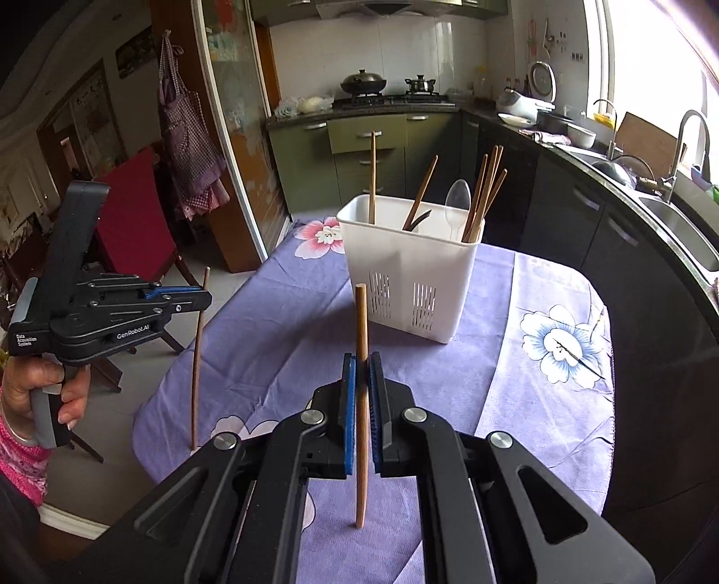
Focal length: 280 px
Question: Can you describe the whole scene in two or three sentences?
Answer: A black gripper holds a wooden chopstick in front of a white container with more chopsticks and a spoon in it, on a table with a flowered cloth. At the left, a person's hand holds a second gripper, which has a chopstick too. Behind are green and dark cabinets, a stove with pots, and a sink by a bright window.

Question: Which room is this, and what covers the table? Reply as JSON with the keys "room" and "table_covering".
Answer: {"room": "kitchen", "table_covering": "purple-blue cloth with a flower pattern"}

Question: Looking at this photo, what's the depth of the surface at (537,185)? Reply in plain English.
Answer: The distance between the lens and the surface at (537,185) is 89 cm.

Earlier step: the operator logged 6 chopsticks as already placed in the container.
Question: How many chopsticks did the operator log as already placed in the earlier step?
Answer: The operator logged 6 chopsticks as already placed.

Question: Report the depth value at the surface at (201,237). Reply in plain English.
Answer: Along the camera's viewing axis, the surface at (201,237) is 211 cm out.

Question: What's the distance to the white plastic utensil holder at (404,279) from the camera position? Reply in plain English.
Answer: The white plastic utensil holder at (404,279) has a depth from the camera of 29 cm.

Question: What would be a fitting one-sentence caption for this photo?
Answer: A gripper holds a wooden chopstick upright over a cloth-covered table in a kitchen.

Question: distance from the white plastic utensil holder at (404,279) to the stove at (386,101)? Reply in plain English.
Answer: The direct distance between the white plastic utensil holder at (404,279) and the stove at (386,101) works out to 184 cm.

